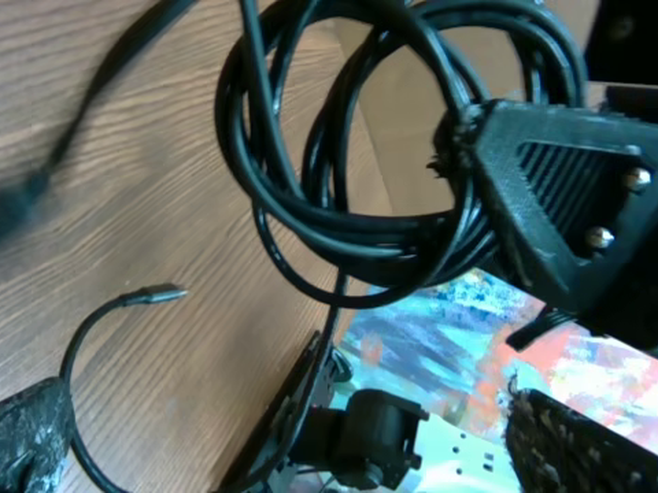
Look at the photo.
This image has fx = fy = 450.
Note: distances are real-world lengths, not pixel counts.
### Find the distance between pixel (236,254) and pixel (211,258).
0.039 meters

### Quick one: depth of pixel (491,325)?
1.036 meters

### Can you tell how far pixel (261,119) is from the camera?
0.133 meters

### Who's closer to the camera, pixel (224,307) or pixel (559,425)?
Pixel (559,425)

